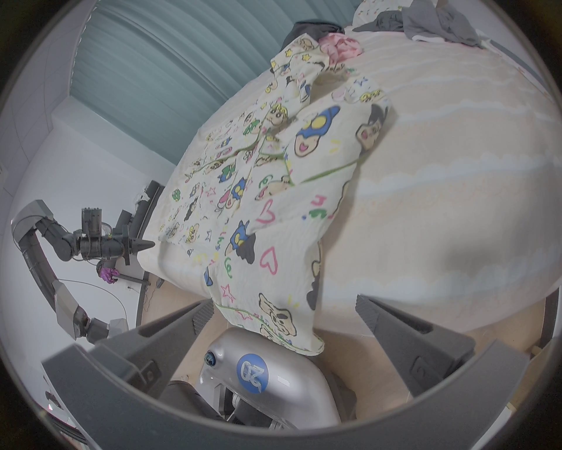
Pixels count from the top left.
**Question:** Let me know the depth of the spot at 257,152. Reply in plain English.
**Answer:** Estimated at 22.3 cm.

**Question:** What distance separates the spot at 405,292 from the spot at 387,306? Reply in plain English.
**Answer:** About 2.3 cm, straight-line.

**Question:** Is the spot at 387,306 in excess of 10 cm from the lens?
**Answer:** No.

**Question:** How much distance separates the camera from the spot at 412,207? Reply in plain English.
**Answer:** I'd say 8.4 cm.

**Question:** The spot at 291,90 and the spot at 286,295: which is further from the camera? Reply in plain English.
**Answer:** The spot at 291,90 is farther.

